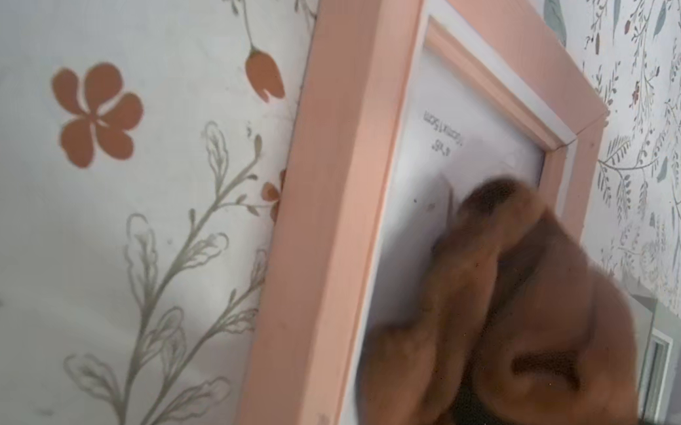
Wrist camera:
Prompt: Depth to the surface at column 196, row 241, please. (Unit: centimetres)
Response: Roughly 9.0 cm

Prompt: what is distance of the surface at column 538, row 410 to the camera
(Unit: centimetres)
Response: Roughly 11.5 cm

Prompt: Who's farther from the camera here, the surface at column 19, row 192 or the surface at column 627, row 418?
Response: The surface at column 627, row 418

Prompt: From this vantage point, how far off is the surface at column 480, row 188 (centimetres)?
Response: Roughly 13.6 cm

